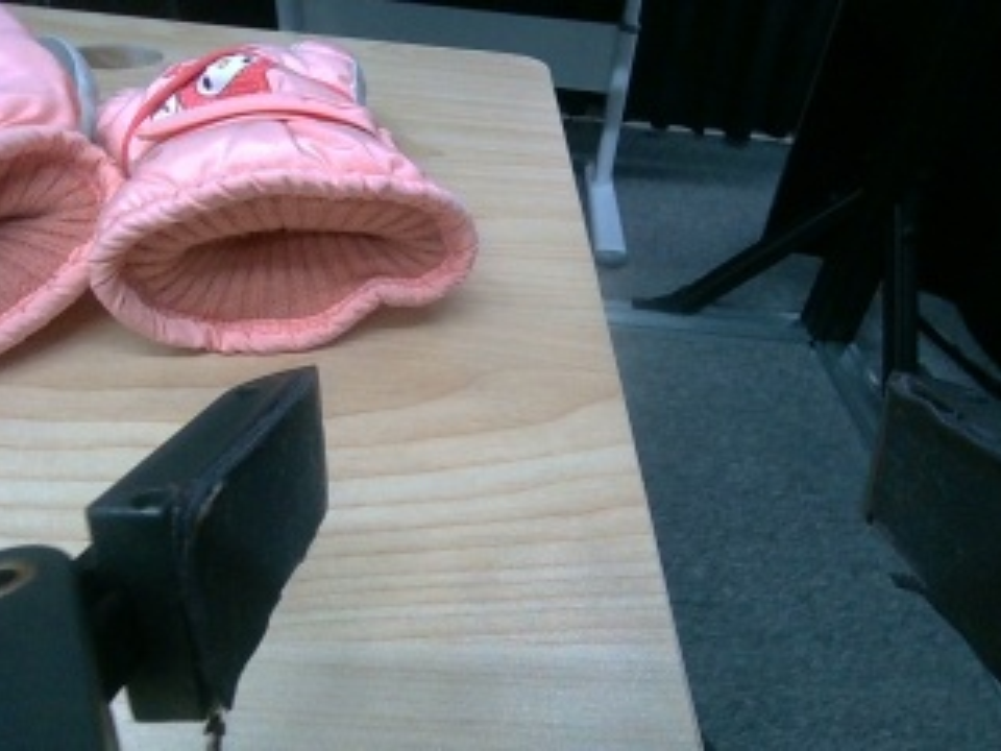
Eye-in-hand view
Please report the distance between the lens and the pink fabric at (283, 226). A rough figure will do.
Depth: 0.18 m.
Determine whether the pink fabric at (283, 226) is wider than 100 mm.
No
